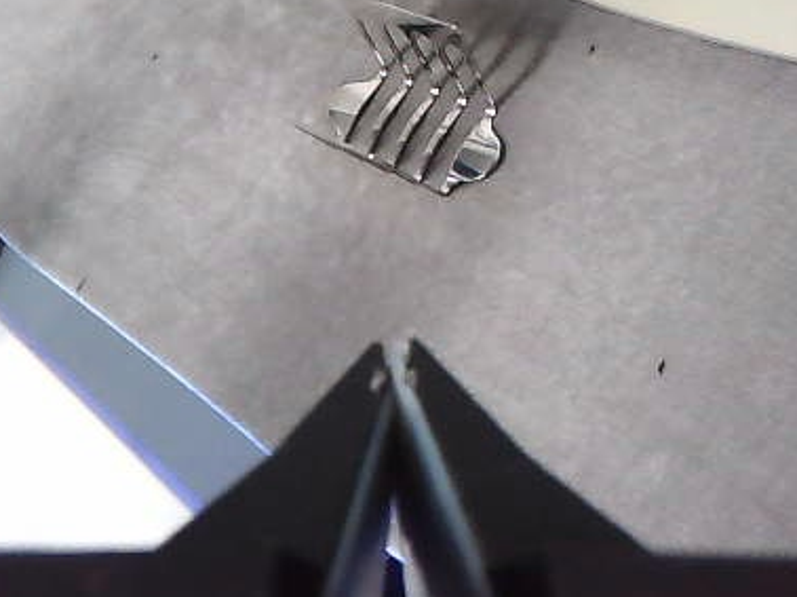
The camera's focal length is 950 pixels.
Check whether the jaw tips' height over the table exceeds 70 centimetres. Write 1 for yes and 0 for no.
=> 0
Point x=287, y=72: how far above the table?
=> 0.0 centimetres
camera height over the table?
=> 40.0 centimetres
